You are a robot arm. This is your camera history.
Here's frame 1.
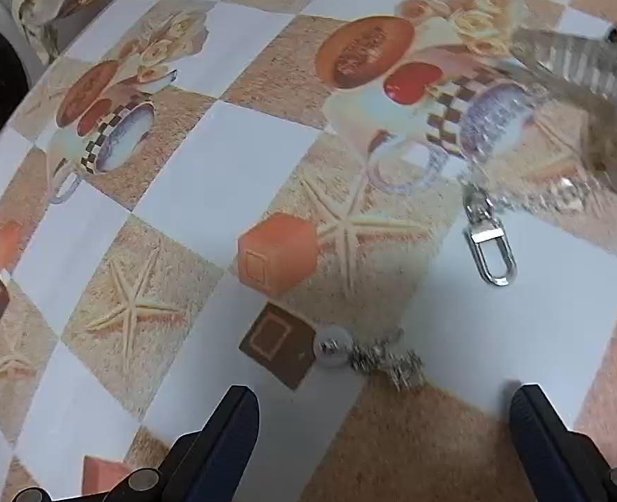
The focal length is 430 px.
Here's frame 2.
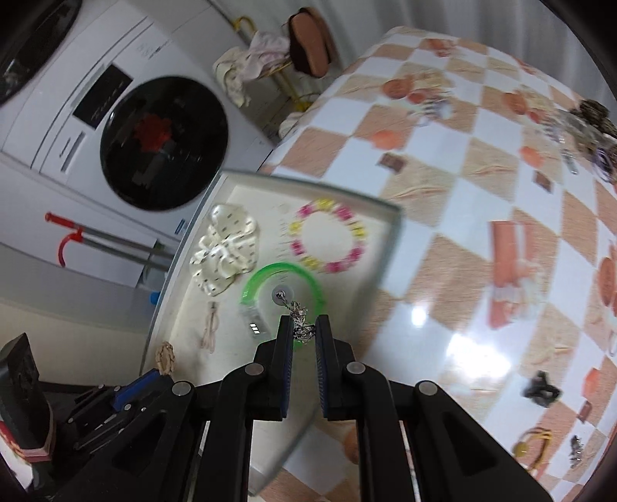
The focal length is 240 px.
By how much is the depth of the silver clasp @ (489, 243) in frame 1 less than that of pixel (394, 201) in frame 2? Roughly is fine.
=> 3 inches.
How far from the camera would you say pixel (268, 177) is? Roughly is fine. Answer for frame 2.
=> Roughly 9 inches.
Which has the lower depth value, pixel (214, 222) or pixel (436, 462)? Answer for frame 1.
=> Pixel (436, 462).
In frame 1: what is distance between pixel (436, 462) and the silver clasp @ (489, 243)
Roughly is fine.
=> Roughly 3 inches.
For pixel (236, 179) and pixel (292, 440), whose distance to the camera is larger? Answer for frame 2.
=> Pixel (236, 179).
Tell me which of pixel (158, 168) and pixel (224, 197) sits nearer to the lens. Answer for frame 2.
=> Pixel (224, 197).
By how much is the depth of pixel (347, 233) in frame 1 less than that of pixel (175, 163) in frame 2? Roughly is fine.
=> 22 inches.
